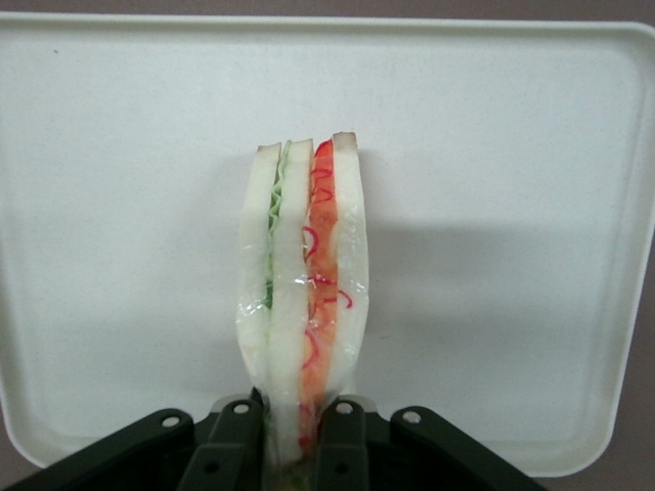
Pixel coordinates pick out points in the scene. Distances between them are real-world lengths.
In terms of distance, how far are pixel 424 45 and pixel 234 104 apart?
10.4cm

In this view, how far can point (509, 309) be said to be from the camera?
0.780 ft

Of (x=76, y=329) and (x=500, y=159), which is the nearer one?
(x=500, y=159)

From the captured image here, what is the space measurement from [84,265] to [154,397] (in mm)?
93

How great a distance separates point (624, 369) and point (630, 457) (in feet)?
0.216

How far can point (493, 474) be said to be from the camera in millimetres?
89

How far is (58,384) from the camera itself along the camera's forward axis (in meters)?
0.251

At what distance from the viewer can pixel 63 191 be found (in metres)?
0.223

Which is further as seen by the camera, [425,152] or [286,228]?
[425,152]

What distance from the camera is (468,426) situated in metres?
0.257

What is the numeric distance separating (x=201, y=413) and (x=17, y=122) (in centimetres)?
19.9

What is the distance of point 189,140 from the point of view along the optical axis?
21.7cm

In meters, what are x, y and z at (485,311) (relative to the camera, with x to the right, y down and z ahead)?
(0.093, 0.036, 0.238)

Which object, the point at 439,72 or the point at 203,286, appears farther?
the point at 203,286

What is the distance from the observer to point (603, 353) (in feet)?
0.799

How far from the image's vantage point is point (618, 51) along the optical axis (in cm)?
20.5

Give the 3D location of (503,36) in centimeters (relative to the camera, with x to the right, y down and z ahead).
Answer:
(8.9, -11.1, 20.4)

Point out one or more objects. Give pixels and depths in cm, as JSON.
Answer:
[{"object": "cream tray", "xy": [123, 152], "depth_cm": 21.8}, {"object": "sandwich", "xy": [301, 297], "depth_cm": 13.0}]
